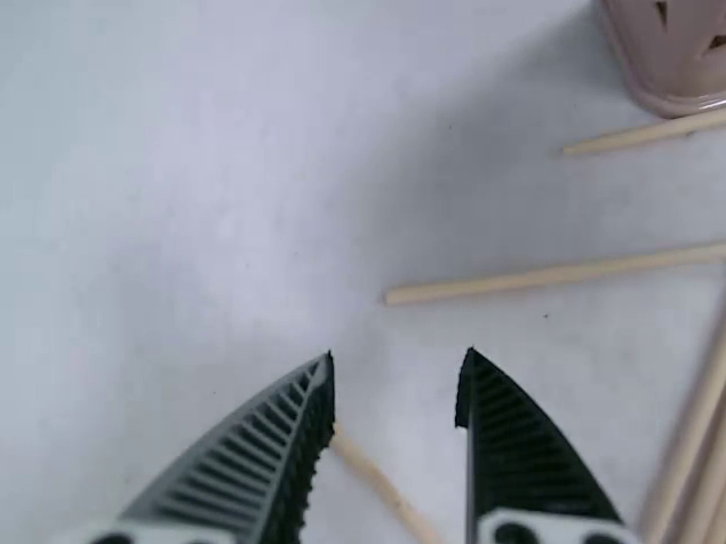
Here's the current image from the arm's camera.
> how much further back is the surface at (135,60) compared to the single chopstick at pixel (380,485)
Report lengths in cm. Digits only.
5.8
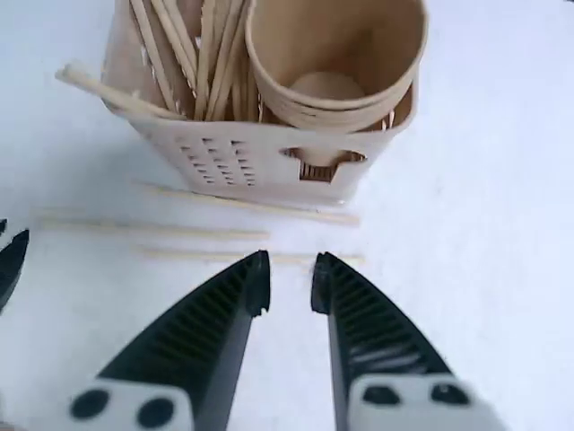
> how much further back is the surface at (164,294) compared to the surface at (186,385)
Report lengths in cm. Digits only.
25.3
